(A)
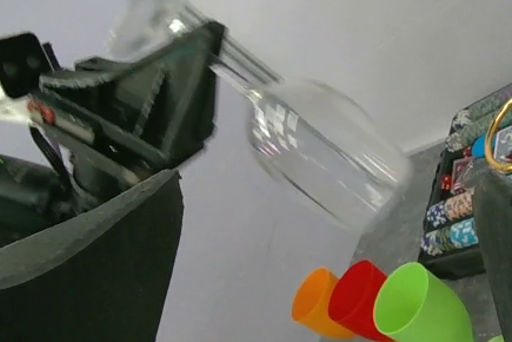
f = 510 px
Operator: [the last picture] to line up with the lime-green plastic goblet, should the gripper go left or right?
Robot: right
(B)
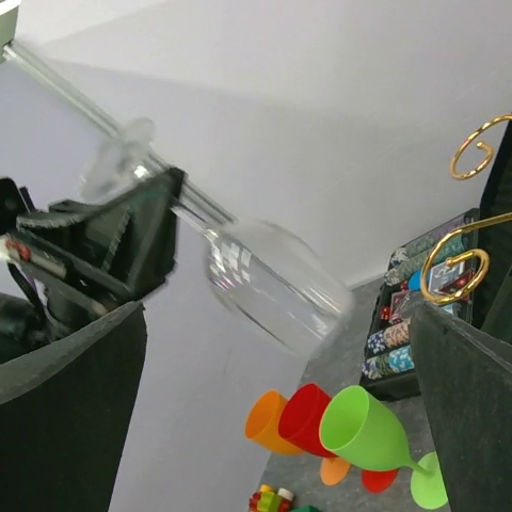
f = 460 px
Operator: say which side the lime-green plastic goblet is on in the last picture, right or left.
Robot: right
